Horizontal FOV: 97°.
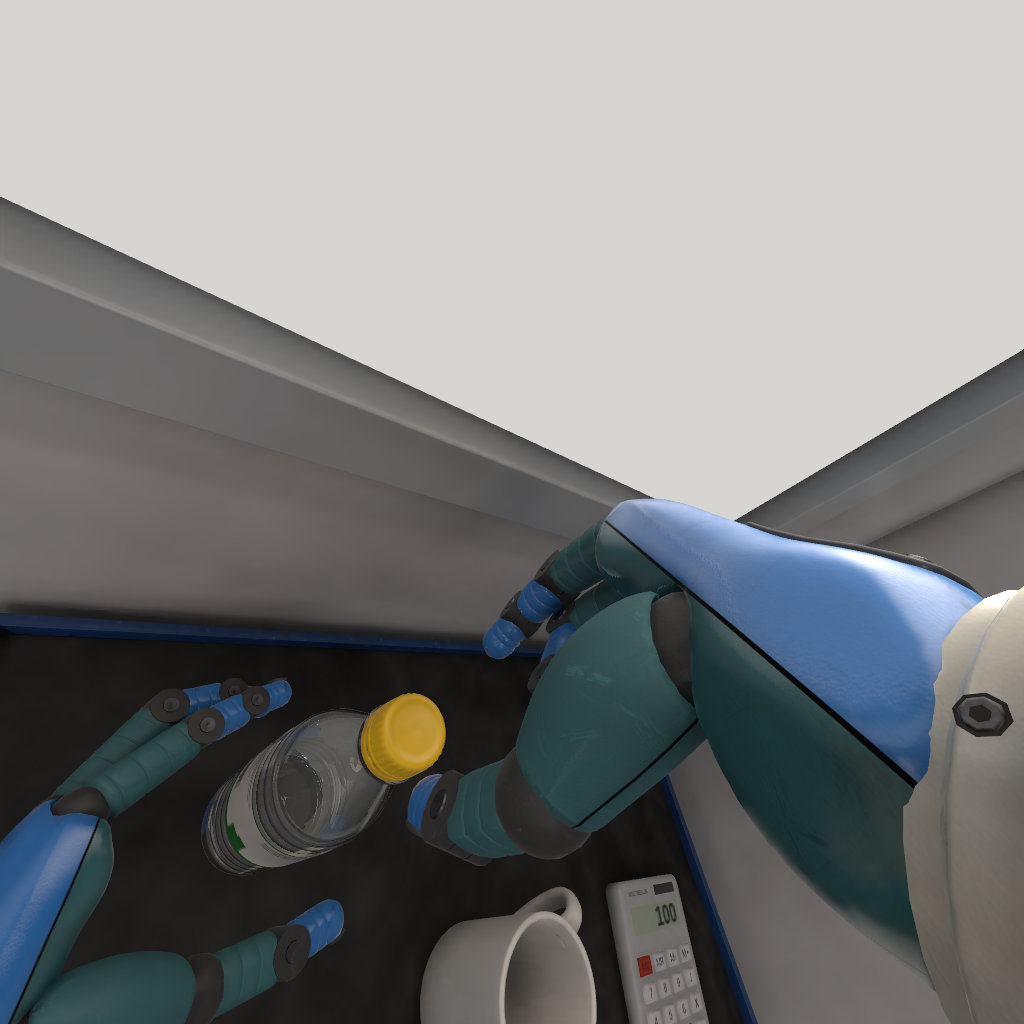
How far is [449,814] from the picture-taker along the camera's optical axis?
0.110 meters

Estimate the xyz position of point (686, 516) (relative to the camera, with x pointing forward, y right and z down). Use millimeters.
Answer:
(104, 40, 1)

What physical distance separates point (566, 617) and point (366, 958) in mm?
320

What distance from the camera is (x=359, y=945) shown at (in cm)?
30.5

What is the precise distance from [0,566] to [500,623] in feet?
0.981

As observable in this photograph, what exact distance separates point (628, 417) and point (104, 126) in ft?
0.767

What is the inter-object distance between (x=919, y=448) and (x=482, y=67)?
36.4cm

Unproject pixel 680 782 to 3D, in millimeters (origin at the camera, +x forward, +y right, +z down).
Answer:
(646, 243, 390)

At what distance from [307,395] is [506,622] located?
118 millimetres

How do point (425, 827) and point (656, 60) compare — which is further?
point (656, 60)

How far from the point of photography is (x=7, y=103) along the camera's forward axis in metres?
0.115

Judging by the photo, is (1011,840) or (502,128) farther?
(502,128)

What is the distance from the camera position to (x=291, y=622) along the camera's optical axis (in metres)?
0.391

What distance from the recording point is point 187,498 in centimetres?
24.6

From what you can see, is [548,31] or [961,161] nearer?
[548,31]

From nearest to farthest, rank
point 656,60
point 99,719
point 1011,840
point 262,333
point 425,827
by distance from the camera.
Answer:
point 1011,840
point 425,827
point 656,60
point 262,333
point 99,719

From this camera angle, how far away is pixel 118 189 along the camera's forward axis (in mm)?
133

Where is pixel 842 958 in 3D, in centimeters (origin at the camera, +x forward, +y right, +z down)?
(48.0, 35.4, 47.9)

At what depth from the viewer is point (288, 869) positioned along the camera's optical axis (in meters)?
0.303

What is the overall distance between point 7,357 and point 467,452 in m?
0.156

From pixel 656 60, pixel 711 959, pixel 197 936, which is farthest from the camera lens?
pixel 711 959

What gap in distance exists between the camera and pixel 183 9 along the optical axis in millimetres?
109

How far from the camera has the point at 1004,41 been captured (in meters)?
0.151
